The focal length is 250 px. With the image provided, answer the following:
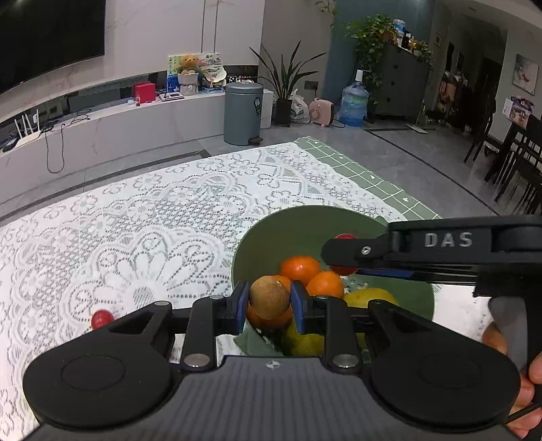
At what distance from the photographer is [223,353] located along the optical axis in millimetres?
226

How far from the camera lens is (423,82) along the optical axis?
2.578 m

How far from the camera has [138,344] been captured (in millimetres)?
61

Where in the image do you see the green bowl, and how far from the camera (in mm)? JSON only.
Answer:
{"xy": [305, 224], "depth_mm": 295}

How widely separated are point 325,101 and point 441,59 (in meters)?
3.168

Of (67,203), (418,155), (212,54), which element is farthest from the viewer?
(418,155)

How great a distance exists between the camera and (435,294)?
0.299 m

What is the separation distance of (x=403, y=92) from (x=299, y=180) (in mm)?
2955

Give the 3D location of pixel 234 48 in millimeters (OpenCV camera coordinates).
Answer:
(-290, -1363, 1577)

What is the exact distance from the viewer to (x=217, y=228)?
366 millimetres

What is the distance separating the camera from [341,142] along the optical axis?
1.880m

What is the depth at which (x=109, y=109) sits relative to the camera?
126.9 cm

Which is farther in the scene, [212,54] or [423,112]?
[423,112]

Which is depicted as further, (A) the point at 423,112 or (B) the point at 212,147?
(A) the point at 423,112

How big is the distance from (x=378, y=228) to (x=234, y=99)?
4.716 feet

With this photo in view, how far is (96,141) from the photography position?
47.87 inches

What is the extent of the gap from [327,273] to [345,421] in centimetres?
22.1

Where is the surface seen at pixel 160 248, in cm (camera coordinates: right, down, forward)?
(-15.5, 3.1, 32.4)

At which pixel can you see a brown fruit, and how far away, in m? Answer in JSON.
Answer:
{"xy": [270, 296], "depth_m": 0.141}
